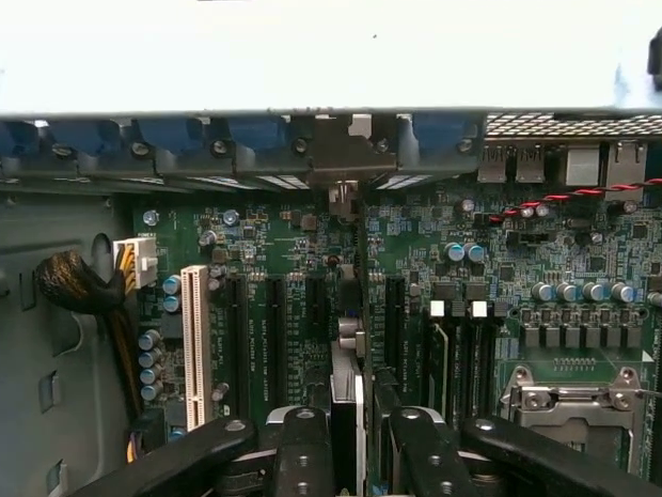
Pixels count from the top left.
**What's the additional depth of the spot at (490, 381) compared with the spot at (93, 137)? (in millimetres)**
123 mm.

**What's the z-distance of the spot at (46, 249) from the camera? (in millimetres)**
It's about 164 mm away.

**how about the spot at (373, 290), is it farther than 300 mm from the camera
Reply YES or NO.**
NO.

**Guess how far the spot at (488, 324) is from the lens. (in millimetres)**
Its depth is about 214 mm.

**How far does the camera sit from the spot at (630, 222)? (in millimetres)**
Estimated at 212 mm.

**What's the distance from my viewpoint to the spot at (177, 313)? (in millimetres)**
About 217 mm.

